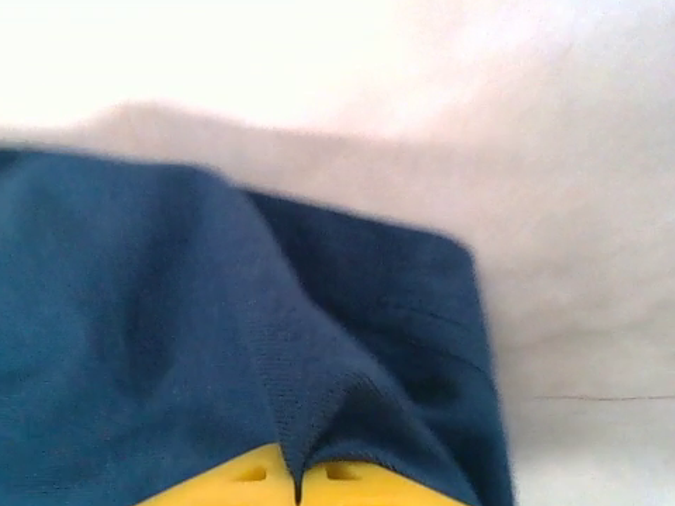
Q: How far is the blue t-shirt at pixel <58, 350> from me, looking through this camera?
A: 14.1cm.
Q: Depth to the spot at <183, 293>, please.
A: 13.6cm.
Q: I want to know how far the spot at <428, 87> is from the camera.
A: 13.0cm.
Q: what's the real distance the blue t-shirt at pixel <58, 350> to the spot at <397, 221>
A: 9.5cm.
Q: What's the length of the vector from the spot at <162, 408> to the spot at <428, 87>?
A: 10.2cm.
